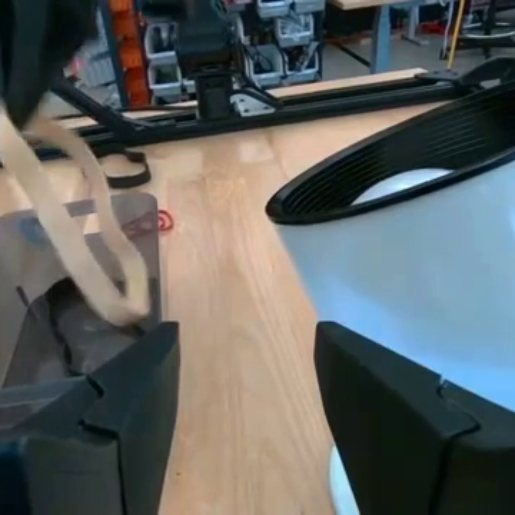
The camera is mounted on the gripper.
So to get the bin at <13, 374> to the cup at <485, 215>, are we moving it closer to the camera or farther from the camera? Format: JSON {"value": "closer"}
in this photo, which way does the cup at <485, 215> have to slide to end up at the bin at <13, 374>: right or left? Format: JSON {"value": "left"}
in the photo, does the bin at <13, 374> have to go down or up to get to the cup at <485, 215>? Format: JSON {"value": "up"}
